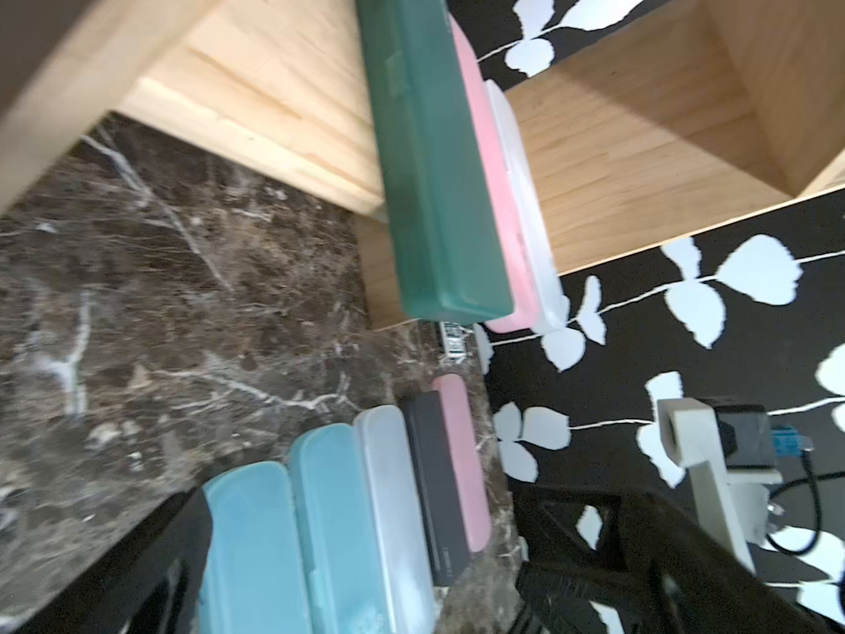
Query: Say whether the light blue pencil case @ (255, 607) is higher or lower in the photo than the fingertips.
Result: The light blue pencil case @ (255, 607) is lower in the photo.
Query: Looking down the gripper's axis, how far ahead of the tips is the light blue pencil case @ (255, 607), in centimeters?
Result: Estimated 9.3 cm.
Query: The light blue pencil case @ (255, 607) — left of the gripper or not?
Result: yep
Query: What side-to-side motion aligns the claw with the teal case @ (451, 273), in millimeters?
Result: Approximately 11 mm to the right.
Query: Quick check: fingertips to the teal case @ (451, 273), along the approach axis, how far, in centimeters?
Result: Approx. 8.3 cm.
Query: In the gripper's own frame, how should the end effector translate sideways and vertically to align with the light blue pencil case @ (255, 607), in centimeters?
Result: The gripper should go 11.4 cm to the left and 22.7 cm down.
